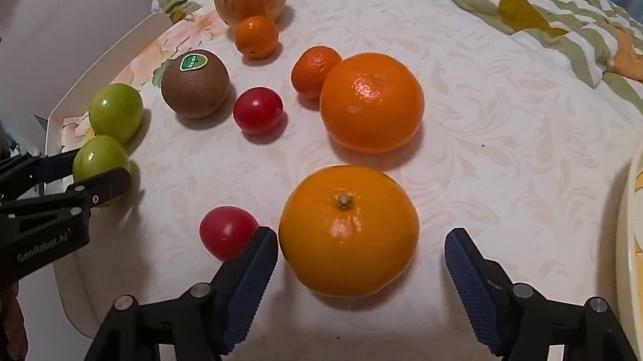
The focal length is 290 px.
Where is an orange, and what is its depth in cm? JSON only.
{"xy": [349, 225], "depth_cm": 9.7}
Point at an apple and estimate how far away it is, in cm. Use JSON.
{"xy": [116, 107], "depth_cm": 16.3}
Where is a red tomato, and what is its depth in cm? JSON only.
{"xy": [225, 231], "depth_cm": 12.5}
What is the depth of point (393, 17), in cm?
23.9
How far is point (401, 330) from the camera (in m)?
0.12
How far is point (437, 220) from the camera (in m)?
0.14
